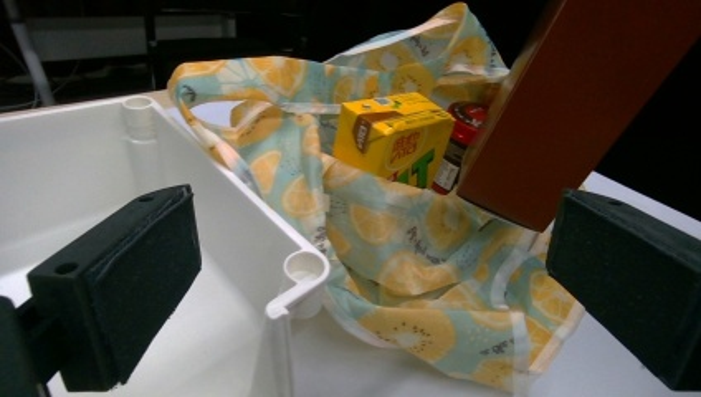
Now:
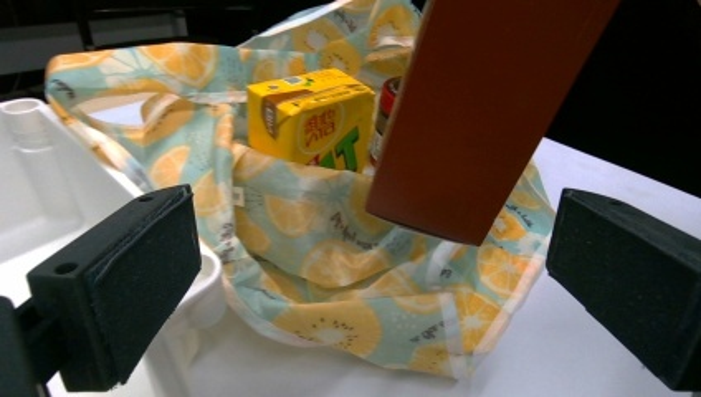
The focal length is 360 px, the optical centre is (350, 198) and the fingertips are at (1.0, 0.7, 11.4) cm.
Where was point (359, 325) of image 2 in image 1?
[436, 332]
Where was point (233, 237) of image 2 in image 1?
[326, 240]
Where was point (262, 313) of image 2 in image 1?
[350, 311]
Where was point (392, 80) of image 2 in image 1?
[456, 104]
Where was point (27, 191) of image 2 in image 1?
[127, 177]
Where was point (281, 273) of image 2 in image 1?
[356, 277]
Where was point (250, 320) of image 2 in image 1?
[339, 316]
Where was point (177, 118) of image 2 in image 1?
[268, 124]
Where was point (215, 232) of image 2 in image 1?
[310, 233]
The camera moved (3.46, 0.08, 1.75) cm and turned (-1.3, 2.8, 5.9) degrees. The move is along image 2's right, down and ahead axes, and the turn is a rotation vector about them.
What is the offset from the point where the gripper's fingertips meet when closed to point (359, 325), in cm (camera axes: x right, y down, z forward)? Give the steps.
Same point in image 1: (436, 332)
Lens distortion: small
Corrected for the turn = (436, 332) rotated by (1.3, -2.8, -5.9) degrees = (430, 313)
Disparity in x = 430 - 359 = 71 px
Pixels from centre = 430 - 350 = 80 px
Depth = (focal length * move right - pixels from centre * move ahead) / disparity = (360 * 3.46 - 80 * 1.75) / 71 = (1245.6 - 140) / 71 = 1105.6 / 71 = 15.6 cm
Right of the camera = (x - centre x) * depth / focal length = (359 - 350) * 15.6 / 360 = 0.4 cm
Down from the camera = (y - centre y) * depth / focal length = (325 - 198) * 15.6 / 360 = 5.5 cm
From the fingertips = (right, down, depth) - fingertips = (0.4, 5.5, 15.6) - (1.0, 0.7, 11.4) = (-0.6, 4.8, 4.2) cm
Would the fingertips close on that exact spot? no
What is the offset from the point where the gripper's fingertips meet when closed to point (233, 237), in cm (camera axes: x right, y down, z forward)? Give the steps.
Same point in image 1: (326, 240)
Lens distortion: small
Corrected for the turn = (326, 240) rotated by (1.3, -2.8, -5.9) degrees = (312, 235)
Disparity in x = 312 - 233 = 79 px
Pixels from centre = 312 - 350 = -38 px
Depth = (focal length * move right - pixels from centre * move ahead) / disparity = (360 * 3.46 - (-38) * 1.75) / 79 = (1245.6 - (-66.5)) / 79 = 1312.1 / 79 = 16.6 cm
Right of the camera = (x - centre x) * depth / focal length = (233 - 350) * 16.6 / 360 = -5.4 cm
Down from the camera = (y - centre y) * depth / focal length = (237 - 198) * 16.6 / 360 = 1.8 cm
From the fingertips = (right, down, depth) - fingertips = (-5.4, 1.8, 16.6) - (1.0, 0.7, 11.4) = (-6.4, 1.1, 5.2) cm
Would the fingertips close on that exact spot? no
